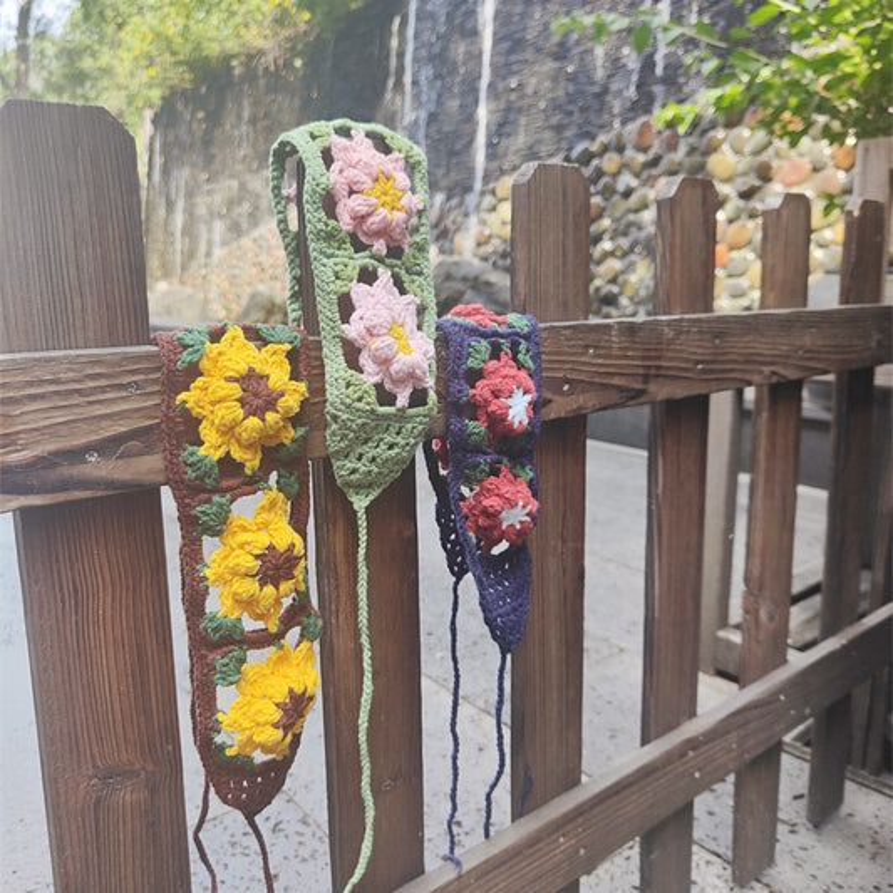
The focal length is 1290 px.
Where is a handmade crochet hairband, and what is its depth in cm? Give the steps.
Location: (486, 491)
Endpoints: (451, 858), (486, 310)
Apparent size = √((486 − 451)² + (858 − 310)²) = 549 px
Physical size ≈ 34.6 cm
Depth = focal length × physical size / apparent size = 1290 × 34.6 / 549 = 81.3 cm
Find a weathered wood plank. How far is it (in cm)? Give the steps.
Location: (384, 657)
Endpoints: (299, 165), (389, 888)
Apparent size = √((389 − 299)² + (888 − 165)²) = 729 px
Physical size ≈ 46.2 cm
Depth = focal length × physical size / apparent size = 1290 × 46.2 / 729 = 81.8 cm
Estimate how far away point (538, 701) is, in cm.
93.4
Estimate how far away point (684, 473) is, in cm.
103.5
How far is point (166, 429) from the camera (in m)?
0.685
